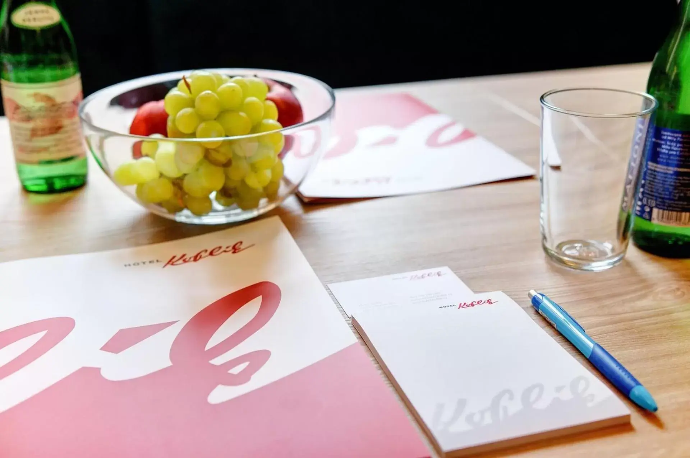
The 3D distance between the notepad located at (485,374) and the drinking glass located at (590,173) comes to 187 millimetres.
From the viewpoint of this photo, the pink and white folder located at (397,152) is 899 millimetres away.
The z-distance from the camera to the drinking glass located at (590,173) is 691 millimetres.
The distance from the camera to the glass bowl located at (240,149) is 706 millimetres.
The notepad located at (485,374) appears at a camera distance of 574 millimetres.
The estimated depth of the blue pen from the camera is 589 millimetres.
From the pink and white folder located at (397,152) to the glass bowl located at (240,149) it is 226 millimetres.
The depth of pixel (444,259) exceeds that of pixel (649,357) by 108 millimetres.
